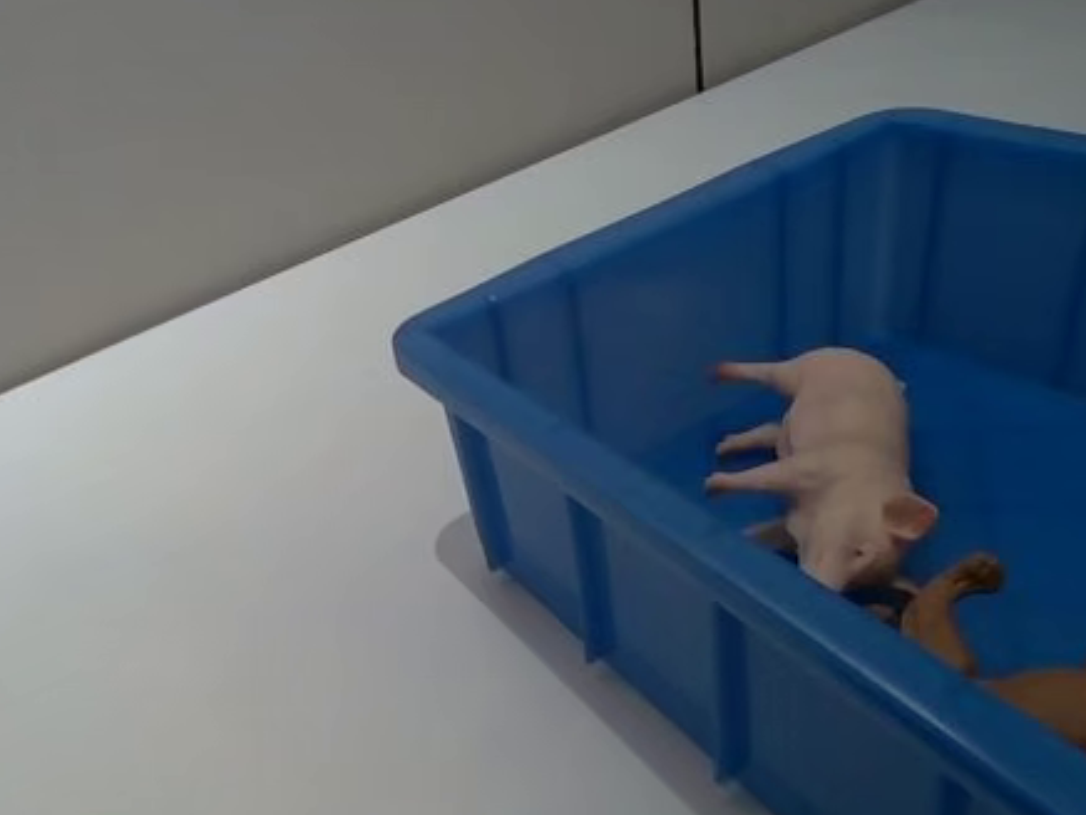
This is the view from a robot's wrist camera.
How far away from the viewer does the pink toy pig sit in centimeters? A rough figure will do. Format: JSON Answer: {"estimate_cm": 21}
